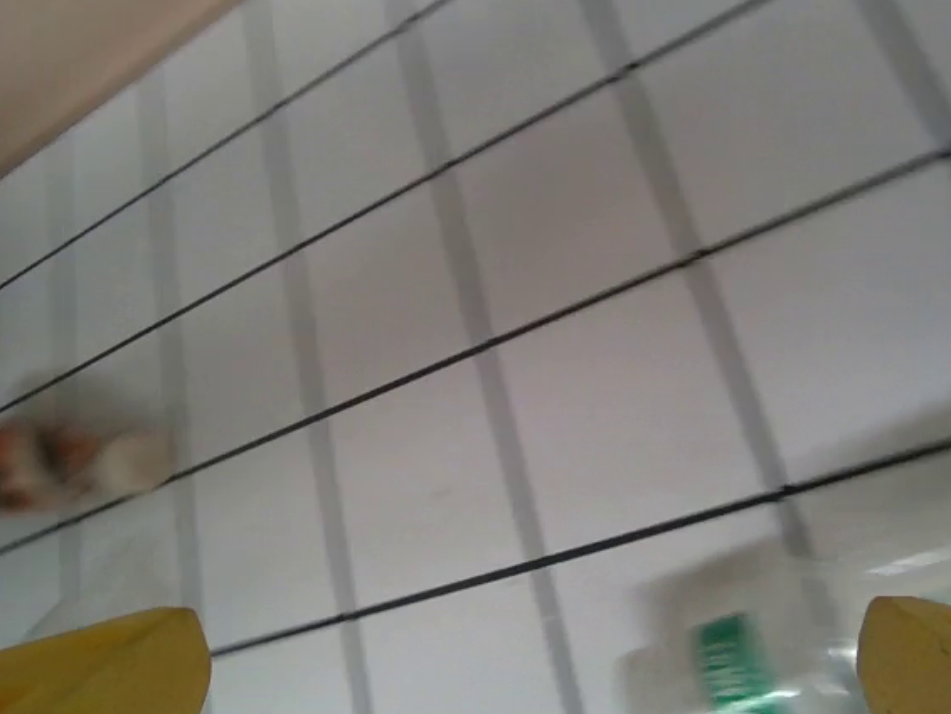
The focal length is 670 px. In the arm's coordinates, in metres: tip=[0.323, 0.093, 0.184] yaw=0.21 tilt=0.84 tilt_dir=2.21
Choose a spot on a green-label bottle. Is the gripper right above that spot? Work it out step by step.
Green-label bottle: at (716, 696)
Spot straight below the gripper: (729, 601)
Gap right in the image ≈ 0.001 m
Gap up in the image ≈ -0.026 m
Image right, in the arm's axes = (cos(yaw), sin(yaw)) = (cos(0.21), sin(0.21)) = (0.978, 0.208)
Image up, in the arm's axes = (-sin(yaw), cos(yaw)) = (-0.208, 0.978)
Move = gap right × image right + gap up × image up = 0.001 × (0.978, 0.208) + (-0.026) × (-0.208, 0.978) = (0.006, -0.025) m
New position = tip + move = (0.323, 0.093) + (0.006, -0.025) = (0.329, 0.068) m
Distance to move = √(0.006² + (-0.025)²) = 0.026 m
Lined up (within 0.02 m)? 0.026 ≥ 0.02, so no
